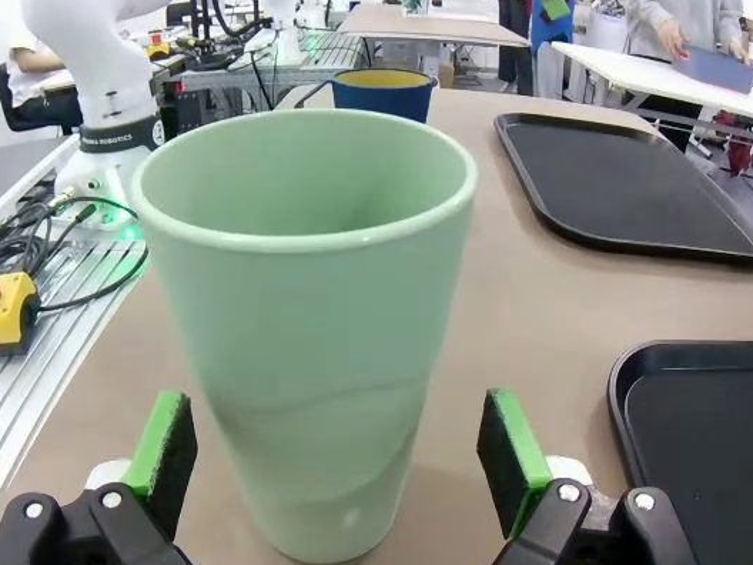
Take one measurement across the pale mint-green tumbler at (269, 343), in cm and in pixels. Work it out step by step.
Physical size ~ 12.7 cm
Edges: (240, 481), (321, 110)
Size in pixels = sqrt((321 - 240)**2 + (481 - 110)**2) = 380 px
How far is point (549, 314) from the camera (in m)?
0.333
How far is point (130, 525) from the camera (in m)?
0.082
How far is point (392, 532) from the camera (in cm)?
21.4
